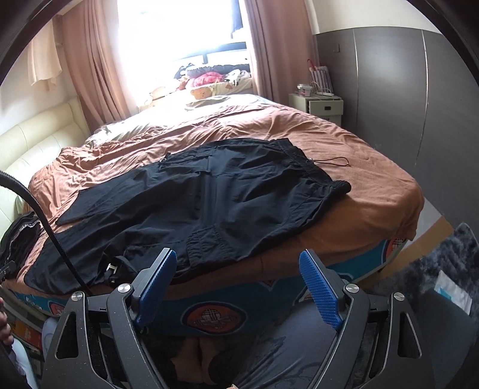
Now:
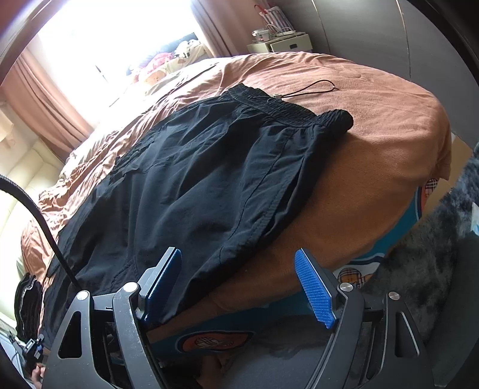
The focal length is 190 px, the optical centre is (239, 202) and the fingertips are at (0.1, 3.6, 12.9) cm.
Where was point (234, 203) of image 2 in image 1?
[282, 212]
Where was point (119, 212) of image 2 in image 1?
[192, 195]
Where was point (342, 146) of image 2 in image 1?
[341, 200]
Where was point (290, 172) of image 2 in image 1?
[315, 205]
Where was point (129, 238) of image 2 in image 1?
[202, 213]
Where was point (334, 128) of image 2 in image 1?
[340, 190]
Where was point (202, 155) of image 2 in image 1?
[264, 182]
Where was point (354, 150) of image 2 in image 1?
[346, 203]
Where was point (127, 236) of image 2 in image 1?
[199, 213]
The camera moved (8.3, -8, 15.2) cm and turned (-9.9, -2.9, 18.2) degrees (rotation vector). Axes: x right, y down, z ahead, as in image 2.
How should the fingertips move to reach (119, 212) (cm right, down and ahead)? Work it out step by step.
Match in image 1: (192, 195)
Lens distortion: too large to triangulate
Depth ≈ 23.0 cm
Right of the camera ≈ -17.0 cm
Down from the camera ≈ 1.4 cm
From the fingertips = (right, down, depth) - fingertips = (-17.0, 1.4, 23.0) - (0.1, 3.6, 12.9) = (-17.1, -2.2, 10.1) cm
Between the fingers? no
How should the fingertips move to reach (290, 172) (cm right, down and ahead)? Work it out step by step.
Match in image 1: (315, 205)
Lens distortion: too large to triangulate
Depth ≈ 15.7 cm
Right of the camera ≈ 4.4 cm
Down from the camera ≈ -2.5 cm
From the fingertips = (right, down, depth) - fingertips = (4.4, -2.5, 15.7) - (0.1, 3.6, 12.9) = (4.3, -6.1, 2.8) cm
Between the fingers? no
